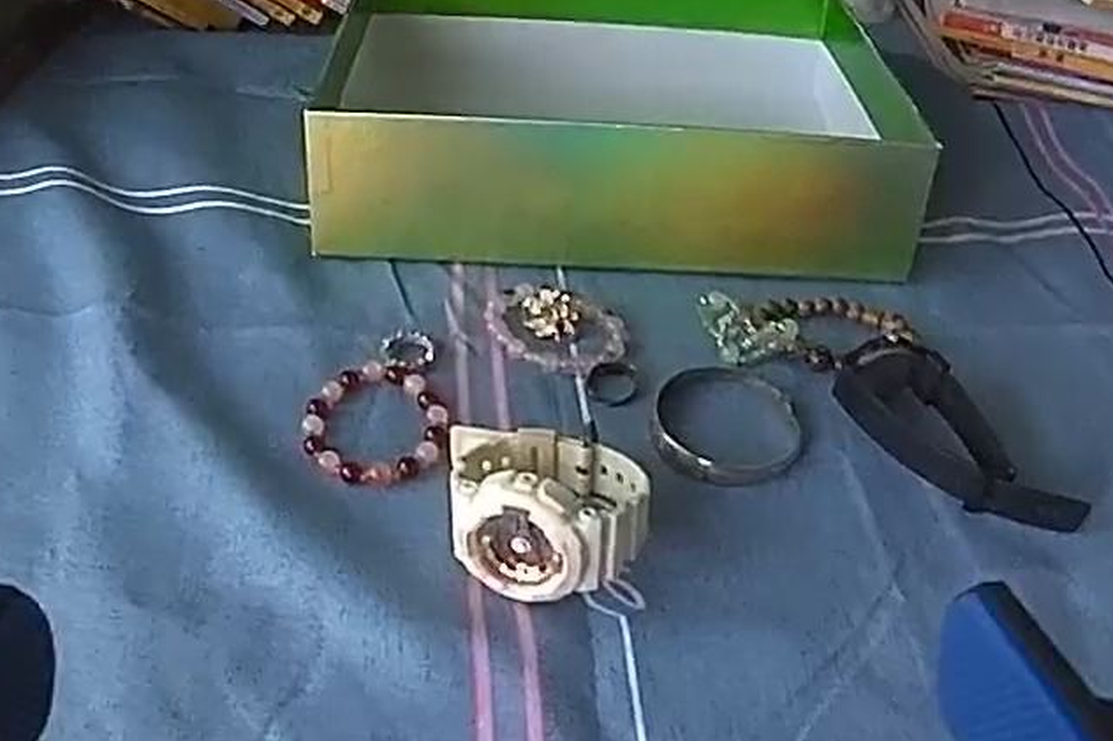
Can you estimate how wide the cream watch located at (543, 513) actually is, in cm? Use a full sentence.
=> A gripper closing on the cream watch located at (543, 513) needs an opening of about 6.0 cm.
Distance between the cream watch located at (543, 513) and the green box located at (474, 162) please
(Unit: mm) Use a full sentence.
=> The Euclidean distance from the cream watch located at (543, 513) to the green box located at (474, 162) measures 183 mm.
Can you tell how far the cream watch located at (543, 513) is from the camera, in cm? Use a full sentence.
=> Relative to the camera, the cream watch located at (543, 513) sits at a depth of 31.2 cm.
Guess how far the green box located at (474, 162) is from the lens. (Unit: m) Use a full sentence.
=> The green box located at (474, 162) has a depth from the camera of 0.451 m.
